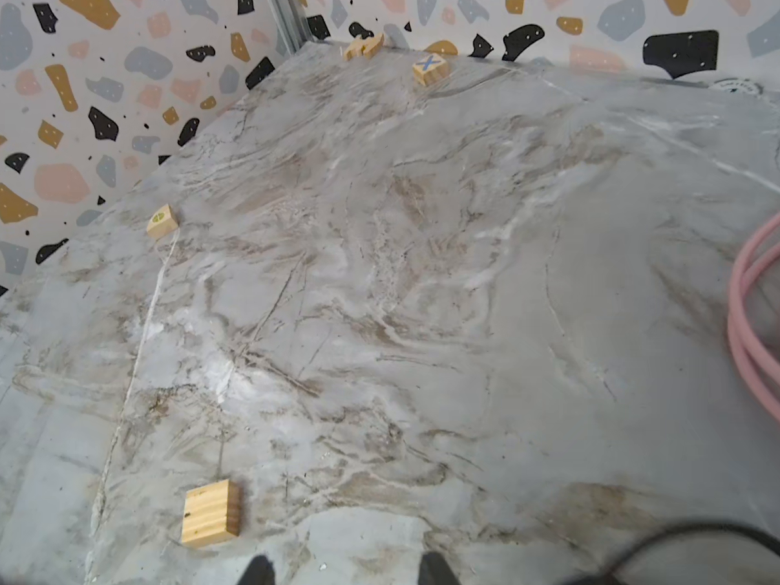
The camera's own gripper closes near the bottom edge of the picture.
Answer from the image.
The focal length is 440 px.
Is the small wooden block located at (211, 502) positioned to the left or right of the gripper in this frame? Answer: Hmm, left.
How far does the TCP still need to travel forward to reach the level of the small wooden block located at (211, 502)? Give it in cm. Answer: 13.0 centimetres or so.
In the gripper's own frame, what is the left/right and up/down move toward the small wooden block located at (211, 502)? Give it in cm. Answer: It's 7.9 centimetres to the left and 12.0 centimetres down.
